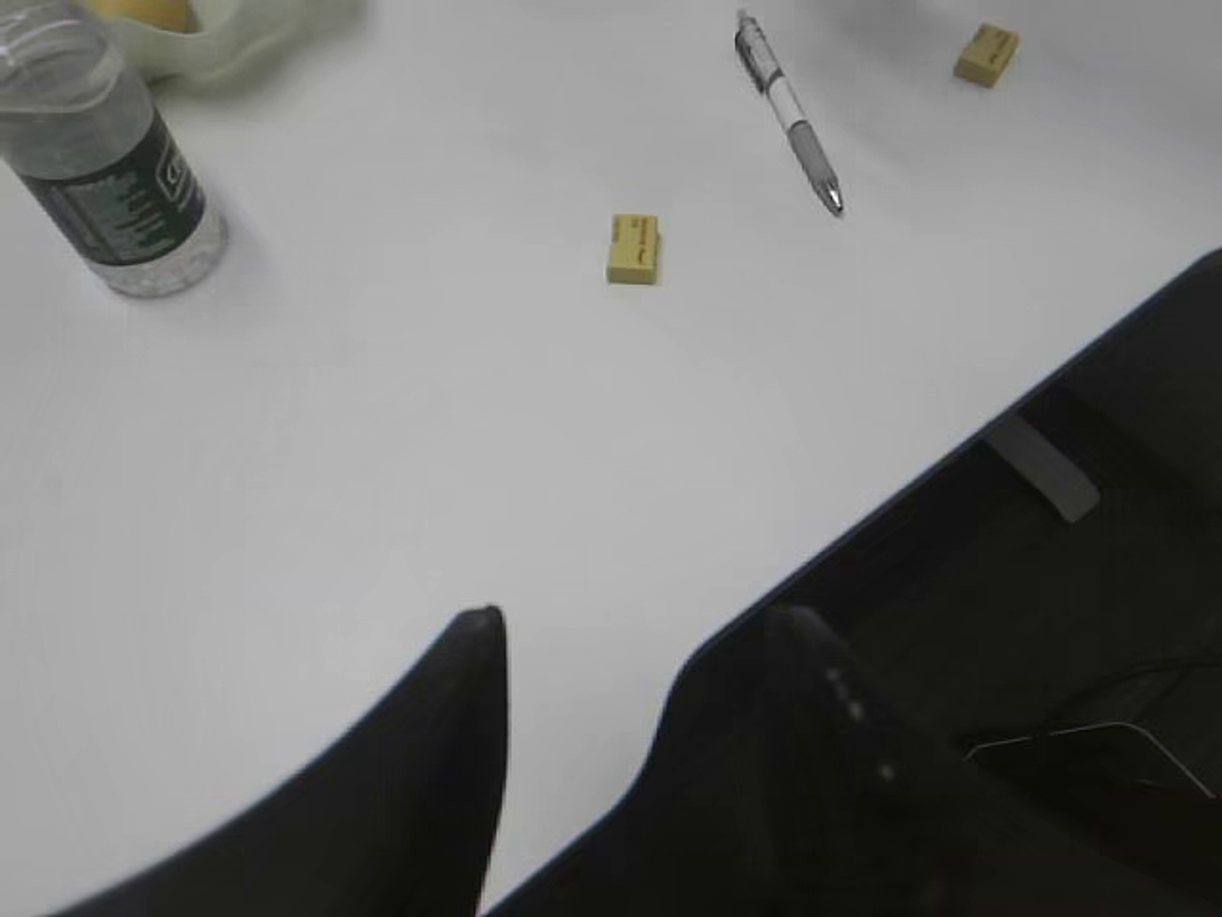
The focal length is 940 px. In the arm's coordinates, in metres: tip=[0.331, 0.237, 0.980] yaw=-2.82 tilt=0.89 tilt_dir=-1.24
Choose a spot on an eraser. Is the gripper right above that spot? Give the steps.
Eraser: pixel (636, 251)
Going straight down, the gripper lands at: (629, 856)
Gap right in the picture ≈ 0.004 m
Gap up in the picture ≈ 0.243 m
Picture right, in the arm's axes = (cos(yaw), sin(yaw)) = (cos(-2.82), sin(-2.82)) = (-0.949, -0.316)
Picture up, in the arm's axes = (-sin(yaw), cos(yaw)) = (0.316, -0.949)
Move = gap right · picture right + gap up · picture up = 0.004 · (-0.949, -0.316) + 0.243 · (0.316, -0.949) = (0.073, -0.232) m
New position = tip + move = (0.331, 0.237) + (0.073, -0.232) = (0.404, 0.005) m
Length of the move = √(0.073² + (-0.232)²) = 0.243 m
Lined up (within 0.02 m)? 0.243 ≥ 0.02, so no
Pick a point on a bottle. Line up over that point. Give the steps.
Bottle: pixel (107, 172)
Going straight down, the gripper lands at: (629, 856)
Gap right in the picture ≈ -0.198 m
Gap up in the picture ≈ 0.230 m
Picture right, in the arm's axes = (cos(yaw), sin(yaw)) = (cos(-2.82), sin(-2.82)) = (-0.949, -0.316)
Picture up, in the arm's axes = (-sin(yaw), cos(yaw)) = (0.316, -0.949)
Move = gap right · picture right + gap up · picture up = -0.198 · (-0.949, -0.316) + 0.230 · (0.316, -0.949) = (0.261, -0.156) m
New position = tip + move = (0.331, 0.237) + (0.261, -0.156) = (0.592, 0.081) m
Length of the move = √(0.261² + (-0.156)²) = 0.304 m
Already lined up (within 0.02 m)? 0.304 ≥ 0.02, so no
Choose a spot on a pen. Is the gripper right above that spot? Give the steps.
Pen: pixel (791, 115)
Going straight down, the gripper lands at: (629, 856)
Gap right in the picture ≈ 0.082 m
Gap up in the picture ≈ 0.339 m
Picture right, in the arm's axes = (cos(yaw), sin(yaw)) = (cos(-2.82), sin(-2.82)) = (-0.949, -0.316)
Picture up, in the arm's axes = (-sin(yaw), cos(yaw)) = (0.316, -0.949)
Move = gap right · picture right + gap up · picture up = 0.082 · (-0.949, -0.316) + 0.339 · (0.316, -0.949) = (0.029, -0.348) m
New position = tip + move = (0.331, 0.237) + (0.029, -0.348) = (0.360, -0.111) m
Length of the move = √(0.029² + (-0.348)²) = 0.349 m
Lined up (within 0.02 m)? 0.349 ≥ 0.02, so no
